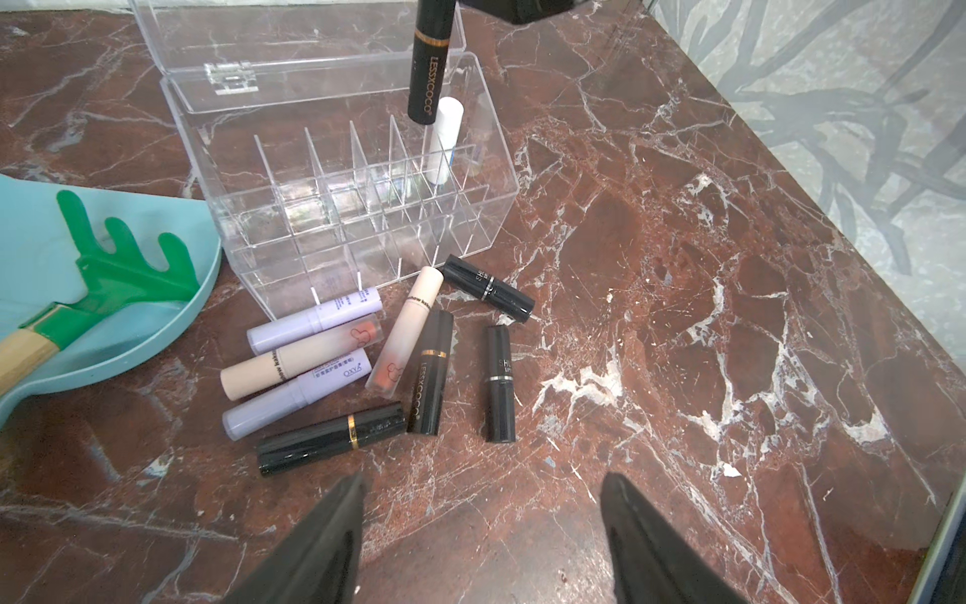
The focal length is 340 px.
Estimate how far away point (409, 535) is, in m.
0.201
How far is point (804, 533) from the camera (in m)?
0.270
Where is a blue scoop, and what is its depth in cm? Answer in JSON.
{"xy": [147, 341], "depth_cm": 18.1}
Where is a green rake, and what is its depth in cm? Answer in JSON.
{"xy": [119, 273], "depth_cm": 20.2}
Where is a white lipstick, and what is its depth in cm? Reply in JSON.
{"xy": [444, 142], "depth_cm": 26.8}
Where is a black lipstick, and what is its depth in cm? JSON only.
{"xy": [428, 56], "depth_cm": 19.4}
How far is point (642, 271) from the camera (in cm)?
33.5
